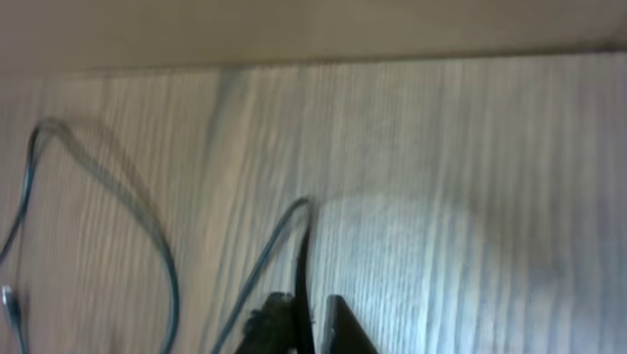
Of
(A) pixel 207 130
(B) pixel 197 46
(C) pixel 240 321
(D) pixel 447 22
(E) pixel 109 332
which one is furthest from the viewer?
(E) pixel 109 332

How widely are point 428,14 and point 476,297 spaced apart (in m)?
0.150

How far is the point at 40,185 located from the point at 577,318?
1.400 feet

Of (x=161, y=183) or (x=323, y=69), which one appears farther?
(x=161, y=183)

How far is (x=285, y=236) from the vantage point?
0.267m

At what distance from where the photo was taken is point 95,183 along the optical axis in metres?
0.341

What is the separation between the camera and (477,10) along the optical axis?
176mm

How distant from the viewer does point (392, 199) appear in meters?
0.241

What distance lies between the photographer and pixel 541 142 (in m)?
0.212

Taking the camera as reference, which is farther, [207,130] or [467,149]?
[207,130]

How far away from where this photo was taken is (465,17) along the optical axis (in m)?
0.183

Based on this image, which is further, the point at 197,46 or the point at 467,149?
the point at 197,46

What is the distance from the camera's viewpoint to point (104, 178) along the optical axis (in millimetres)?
337

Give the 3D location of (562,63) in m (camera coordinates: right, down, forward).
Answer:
(0.133, -0.061, 0.210)

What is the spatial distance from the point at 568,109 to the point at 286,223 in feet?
0.578

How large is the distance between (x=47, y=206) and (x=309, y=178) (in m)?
0.262

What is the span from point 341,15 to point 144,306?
257 mm

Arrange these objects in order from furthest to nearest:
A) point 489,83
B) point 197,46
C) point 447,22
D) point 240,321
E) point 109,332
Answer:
point 109,332 > point 240,321 > point 197,46 > point 489,83 > point 447,22

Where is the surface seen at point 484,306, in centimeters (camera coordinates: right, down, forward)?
(9.3, 7.0, 21.7)

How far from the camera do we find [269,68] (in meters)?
0.281

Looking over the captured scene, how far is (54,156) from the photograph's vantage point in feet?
1.195

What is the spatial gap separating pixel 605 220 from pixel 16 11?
1.108 ft

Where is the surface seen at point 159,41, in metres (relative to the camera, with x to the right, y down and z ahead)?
(-0.098, -0.086, 0.252)
